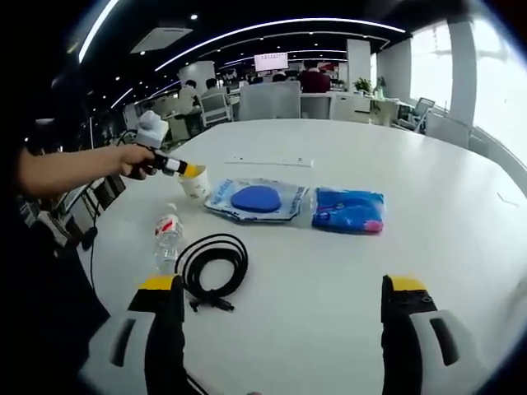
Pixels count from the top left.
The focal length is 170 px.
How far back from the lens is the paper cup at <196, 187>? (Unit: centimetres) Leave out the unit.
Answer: 36.1
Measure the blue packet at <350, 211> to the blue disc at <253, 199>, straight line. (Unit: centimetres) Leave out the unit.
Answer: 20.2
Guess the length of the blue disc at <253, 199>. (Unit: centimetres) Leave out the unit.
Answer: 11.1
